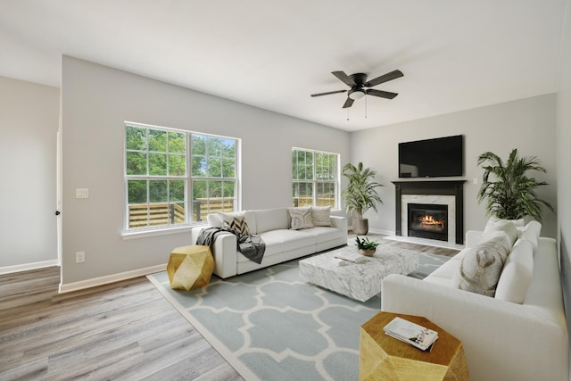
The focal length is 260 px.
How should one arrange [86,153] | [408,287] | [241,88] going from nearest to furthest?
[408,287] < [86,153] < [241,88]

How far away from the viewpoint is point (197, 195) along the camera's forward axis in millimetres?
4238

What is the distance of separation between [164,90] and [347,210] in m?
4.89

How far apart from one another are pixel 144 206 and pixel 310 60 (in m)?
3.02

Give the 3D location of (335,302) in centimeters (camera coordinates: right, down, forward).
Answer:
(51, 116, 265)

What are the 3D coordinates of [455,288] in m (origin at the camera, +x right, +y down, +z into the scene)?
(1.02, 0.59, 1.53)

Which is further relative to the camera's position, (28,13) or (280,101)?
(280,101)

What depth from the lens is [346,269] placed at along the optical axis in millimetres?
2799

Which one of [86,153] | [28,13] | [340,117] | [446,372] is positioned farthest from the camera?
[340,117]

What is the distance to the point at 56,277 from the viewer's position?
3.45 meters

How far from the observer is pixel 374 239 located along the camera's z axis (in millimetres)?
5727

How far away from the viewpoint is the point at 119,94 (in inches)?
134

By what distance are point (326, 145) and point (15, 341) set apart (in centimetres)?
600

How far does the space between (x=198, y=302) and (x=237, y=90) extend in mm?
3150

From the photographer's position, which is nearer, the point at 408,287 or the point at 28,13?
the point at 408,287

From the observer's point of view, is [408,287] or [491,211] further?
[491,211]

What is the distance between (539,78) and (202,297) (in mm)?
5407

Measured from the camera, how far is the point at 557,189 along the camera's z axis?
4035mm

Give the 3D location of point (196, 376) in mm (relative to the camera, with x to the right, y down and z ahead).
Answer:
(-574, 1206, 1652)

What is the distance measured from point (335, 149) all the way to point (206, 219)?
12.9 ft

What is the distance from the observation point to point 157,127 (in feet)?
12.4

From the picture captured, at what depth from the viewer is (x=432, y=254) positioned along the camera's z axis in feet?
14.6

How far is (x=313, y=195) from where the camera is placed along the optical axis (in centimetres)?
637
